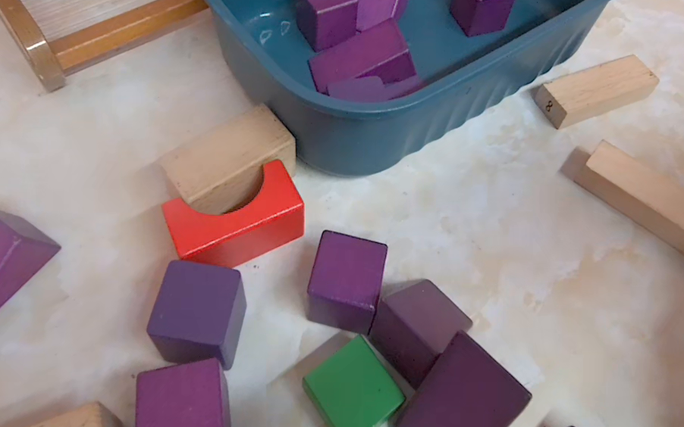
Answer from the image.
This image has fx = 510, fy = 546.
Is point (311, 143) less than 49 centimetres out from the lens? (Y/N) Y.
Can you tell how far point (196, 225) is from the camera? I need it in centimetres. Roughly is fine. ~22 centimetres.
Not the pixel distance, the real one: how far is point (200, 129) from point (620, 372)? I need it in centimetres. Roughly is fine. ~24 centimetres.
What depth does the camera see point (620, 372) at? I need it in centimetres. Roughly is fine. ~23 centimetres.
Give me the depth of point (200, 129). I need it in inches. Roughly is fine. ~11 inches.
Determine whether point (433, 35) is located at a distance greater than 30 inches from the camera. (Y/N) N.
